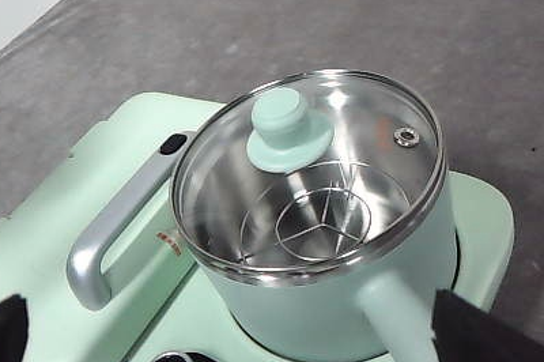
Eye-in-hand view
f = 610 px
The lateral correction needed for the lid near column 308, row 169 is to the right.
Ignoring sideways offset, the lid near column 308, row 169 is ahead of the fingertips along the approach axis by 220 millimeters.
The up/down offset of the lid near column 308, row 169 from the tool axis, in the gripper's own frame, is 56 millimeters down.
